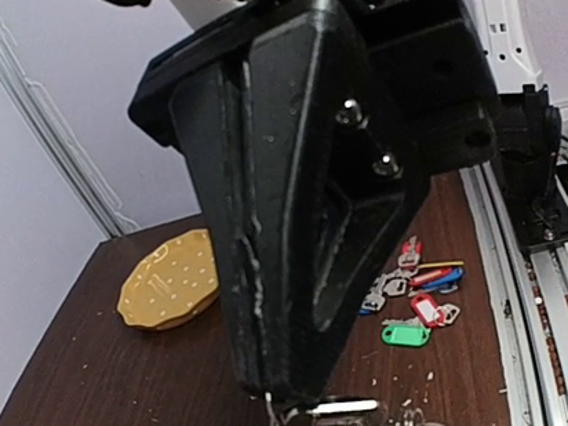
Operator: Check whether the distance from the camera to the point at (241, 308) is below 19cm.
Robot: Yes
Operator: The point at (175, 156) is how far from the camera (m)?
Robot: 0.839
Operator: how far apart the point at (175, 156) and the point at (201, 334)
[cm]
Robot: 39.2
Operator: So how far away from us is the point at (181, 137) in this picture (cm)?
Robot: 11.2
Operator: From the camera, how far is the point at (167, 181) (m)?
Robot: 0.877
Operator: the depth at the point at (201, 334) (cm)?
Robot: 55.8
